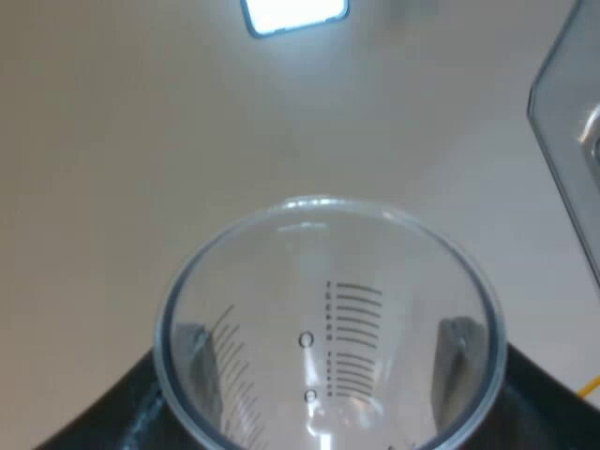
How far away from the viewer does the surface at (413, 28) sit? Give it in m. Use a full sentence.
The z-distance from the camera to the surface at (413, 28) is 0.723 meters.

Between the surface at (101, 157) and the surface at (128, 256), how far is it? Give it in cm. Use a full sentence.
The actual distance between the surface at (128, 256) and the surface at (101, 157) is close to 11.2 centimeters.

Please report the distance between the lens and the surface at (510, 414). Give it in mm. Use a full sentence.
Relative to the camera, the surface at (510, 414) sits at a depth of 84 millimeters.

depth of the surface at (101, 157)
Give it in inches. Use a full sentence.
The surface at (101, 157) has a depth from the camera of 23.8 inches.

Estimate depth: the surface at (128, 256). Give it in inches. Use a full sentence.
The camera is separated from the surface at (128, 256) by 23.0 inches.

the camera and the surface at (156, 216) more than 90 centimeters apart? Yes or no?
no

